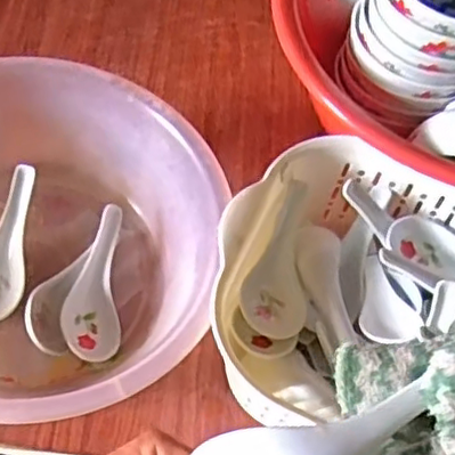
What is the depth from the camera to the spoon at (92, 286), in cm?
53.9
